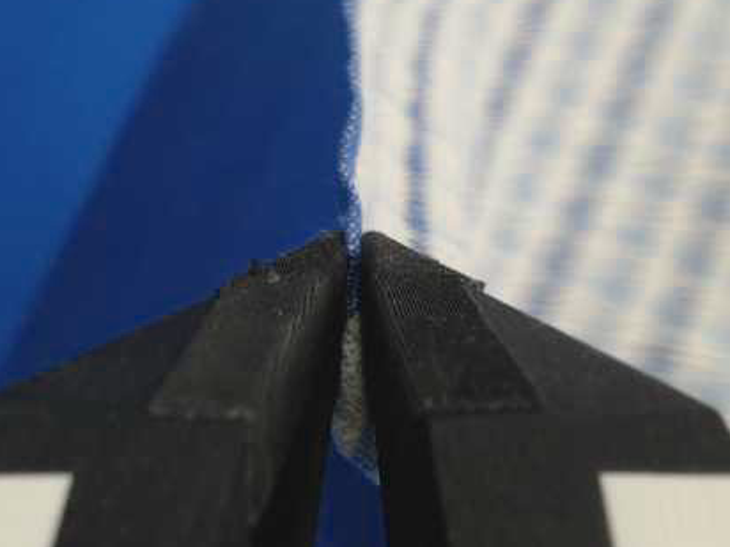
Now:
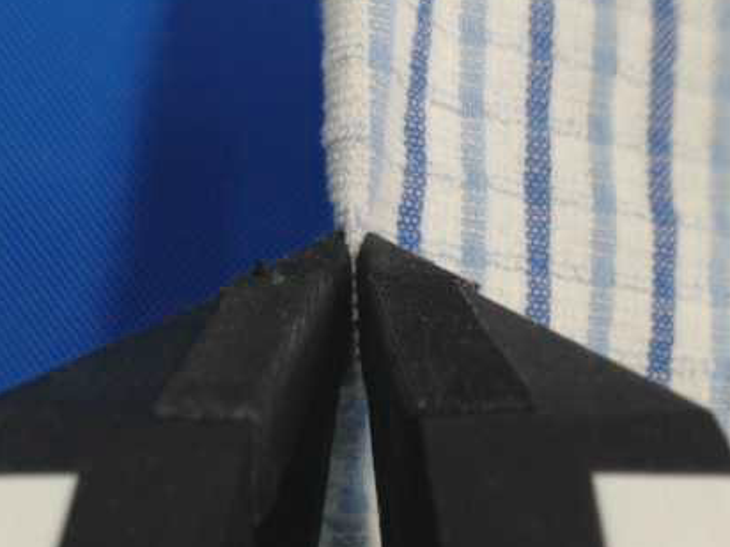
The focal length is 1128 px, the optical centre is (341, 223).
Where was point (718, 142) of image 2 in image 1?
out of view
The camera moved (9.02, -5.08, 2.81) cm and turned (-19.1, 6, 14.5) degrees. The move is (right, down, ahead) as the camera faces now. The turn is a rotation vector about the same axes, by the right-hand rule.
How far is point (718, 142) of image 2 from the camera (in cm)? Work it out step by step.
In image 1: out of view, so can't triangulate
Depth by eye ≈ 21.8 cm
